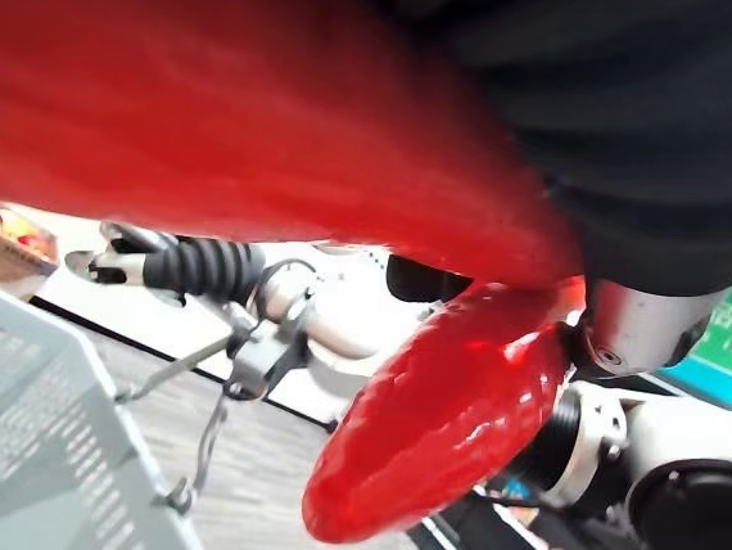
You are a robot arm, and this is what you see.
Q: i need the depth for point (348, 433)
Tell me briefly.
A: Relative to the camera, point (348, 433) sits at a depth of 8.4 cm.
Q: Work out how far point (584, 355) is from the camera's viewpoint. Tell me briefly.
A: Point (584, 355) is at a depth of 10.2 cm.
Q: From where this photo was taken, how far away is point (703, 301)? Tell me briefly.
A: In this image, the depth of point (703, 301) is roughly 7.2 cm.
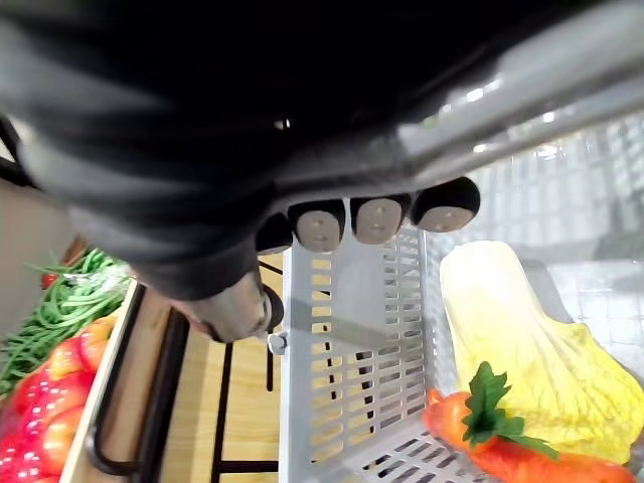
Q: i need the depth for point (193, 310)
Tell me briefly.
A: Relative to the camera, point (193, 310) sits at a depth of 8.1 cm.
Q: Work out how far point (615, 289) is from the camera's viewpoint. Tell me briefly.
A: Point (615, 289) is at a depth of 21.9 cm.
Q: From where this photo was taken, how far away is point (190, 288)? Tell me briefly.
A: In this image, the depth of point (190, 288) is roughly 7.2 cm.
